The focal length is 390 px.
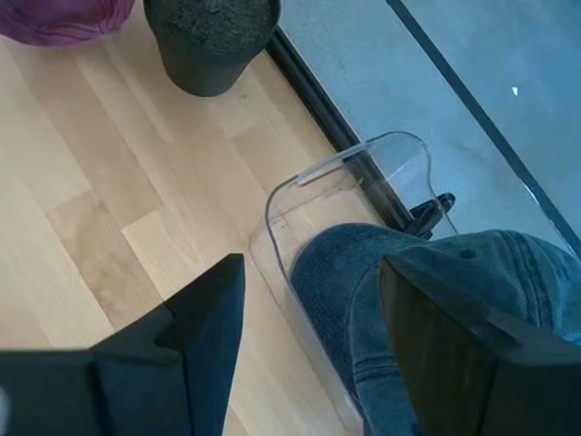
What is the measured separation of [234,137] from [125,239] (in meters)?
0.150

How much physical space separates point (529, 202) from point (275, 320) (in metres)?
1.603

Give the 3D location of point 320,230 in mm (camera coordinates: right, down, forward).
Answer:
(30, 13, 411)

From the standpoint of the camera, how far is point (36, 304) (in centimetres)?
31.5

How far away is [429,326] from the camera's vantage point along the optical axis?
0.252 feet

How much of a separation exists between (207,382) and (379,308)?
208 millimetres

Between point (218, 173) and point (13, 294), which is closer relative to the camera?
point (13, 294)

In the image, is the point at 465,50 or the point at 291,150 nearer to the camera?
the point at 291,150

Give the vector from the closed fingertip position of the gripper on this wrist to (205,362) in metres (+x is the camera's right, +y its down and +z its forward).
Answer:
(-0.022, 0.008, -0.038)

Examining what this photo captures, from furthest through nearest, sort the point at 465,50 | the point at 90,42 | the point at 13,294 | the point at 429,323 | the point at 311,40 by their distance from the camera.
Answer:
the point at 465,50 → the point at 311,40 → the point at 90,42 → the point at 13,294 → the point at 429,323

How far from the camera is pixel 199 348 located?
0.223 feet

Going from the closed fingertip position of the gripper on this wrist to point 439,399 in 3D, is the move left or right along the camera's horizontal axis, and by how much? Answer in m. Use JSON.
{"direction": "right", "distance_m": 0.022}

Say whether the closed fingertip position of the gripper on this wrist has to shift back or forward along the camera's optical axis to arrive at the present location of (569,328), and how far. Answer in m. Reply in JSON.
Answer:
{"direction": "forward", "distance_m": 0.125}

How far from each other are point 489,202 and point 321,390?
56.26 inches

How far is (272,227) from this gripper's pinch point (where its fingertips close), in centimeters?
29.1

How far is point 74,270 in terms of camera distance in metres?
0.331

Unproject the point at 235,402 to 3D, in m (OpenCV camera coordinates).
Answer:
(-0.049, 0.163, 0.345)

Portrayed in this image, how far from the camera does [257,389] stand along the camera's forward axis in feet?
1.162

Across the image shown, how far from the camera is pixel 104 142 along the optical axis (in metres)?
0.368

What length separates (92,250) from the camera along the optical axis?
34.0 cm

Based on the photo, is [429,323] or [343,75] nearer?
[429,323]

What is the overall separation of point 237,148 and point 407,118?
129.6 centimetres

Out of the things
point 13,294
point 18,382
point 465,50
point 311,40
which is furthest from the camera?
point 465,50

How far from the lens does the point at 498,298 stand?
0.785ft

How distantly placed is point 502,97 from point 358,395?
184.0 cm

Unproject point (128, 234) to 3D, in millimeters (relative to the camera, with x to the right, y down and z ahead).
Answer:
(-147, 15, 353)

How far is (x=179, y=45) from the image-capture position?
1.093ft
